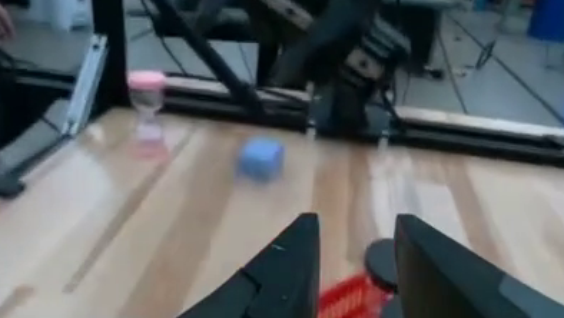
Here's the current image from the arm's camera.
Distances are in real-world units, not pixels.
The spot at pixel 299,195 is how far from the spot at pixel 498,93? 3513 millimetres
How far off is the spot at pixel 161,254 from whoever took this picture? 436 millimetres
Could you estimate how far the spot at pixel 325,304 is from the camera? 328 millimetres
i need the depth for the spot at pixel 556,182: 636 millimetres
